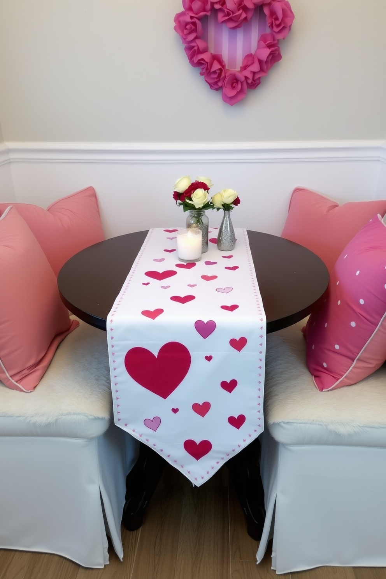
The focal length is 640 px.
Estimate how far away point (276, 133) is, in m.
2.477
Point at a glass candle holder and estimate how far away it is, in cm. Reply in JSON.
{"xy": [189, 244], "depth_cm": 192.9}
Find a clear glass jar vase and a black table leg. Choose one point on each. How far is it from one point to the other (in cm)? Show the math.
Clear glass jar vase: at (199, 223), depth: about 200.4 cm
Black table leg: at (249, 487), depth: about 201.0 cm
Offset across the image: about 83.9 cm
Depth offset = 201.0 - 200.4 = 0.6 cm
Total distance = sqrt(offset across the image^2 + depth offset^2) = sqrt(83.9^2 + 0.6^2) = 83.9 cm
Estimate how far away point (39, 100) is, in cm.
249.0
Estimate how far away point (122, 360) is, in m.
1.673
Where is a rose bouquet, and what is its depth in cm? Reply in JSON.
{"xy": [193, 193], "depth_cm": 191.4}
